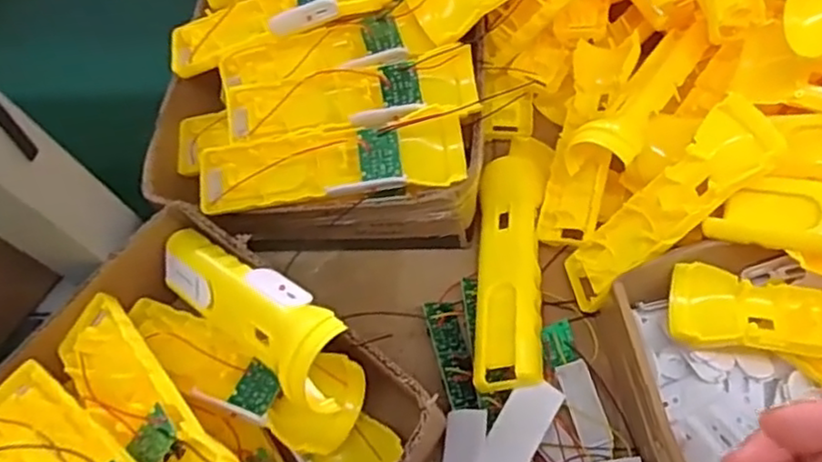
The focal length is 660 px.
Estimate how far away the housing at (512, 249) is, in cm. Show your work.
Edges: (517, 139), (507, 389)
Real size ≈ 16.9 cm
Size in pixels = √((517 - 507)² + (389 - 139)²) = 250 px
Depth = focal length · real size / size in pixels = 660 · 16.9 / 250 = 44.6 cm
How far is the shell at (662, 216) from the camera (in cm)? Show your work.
Edges: (576, 303), (765, 115)
Real size ≈ 17.0 cm
Size in pixels = √((765 - 576)² + (303 - 115)²) = 267 px
Depth = focal length · real size / size in pixels = 660 · 17.0 / 267 = 42.0 cm
